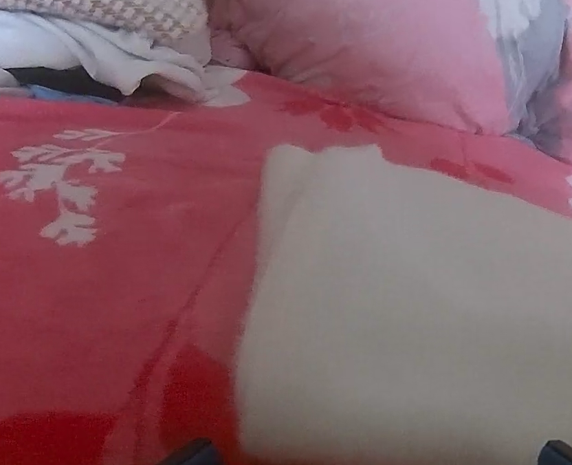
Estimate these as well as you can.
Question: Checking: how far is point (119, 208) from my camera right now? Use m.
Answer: 0.251m.

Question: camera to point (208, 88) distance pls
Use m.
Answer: 0.493m.

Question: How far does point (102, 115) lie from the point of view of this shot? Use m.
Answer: 0.366m.

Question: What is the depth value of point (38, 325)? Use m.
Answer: 0.172m.

